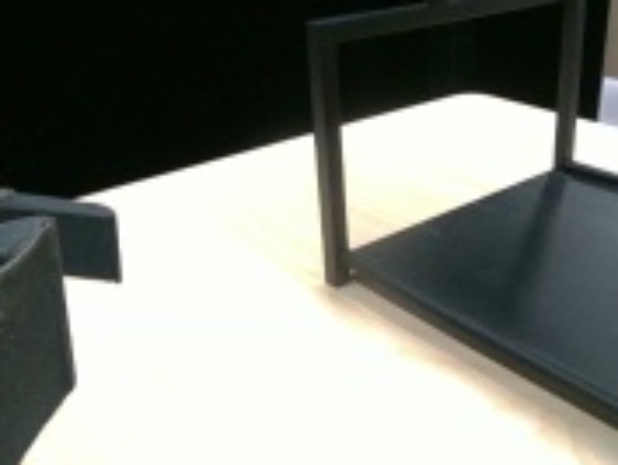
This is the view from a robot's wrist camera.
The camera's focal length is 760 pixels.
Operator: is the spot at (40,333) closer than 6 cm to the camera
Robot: no
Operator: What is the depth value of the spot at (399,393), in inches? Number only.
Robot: 11.9
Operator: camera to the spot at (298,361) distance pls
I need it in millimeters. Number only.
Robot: 324
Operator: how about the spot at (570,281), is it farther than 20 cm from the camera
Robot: yes
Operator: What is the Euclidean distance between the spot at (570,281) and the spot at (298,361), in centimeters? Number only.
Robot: 13.8
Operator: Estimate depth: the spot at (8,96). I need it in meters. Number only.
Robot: 1.227
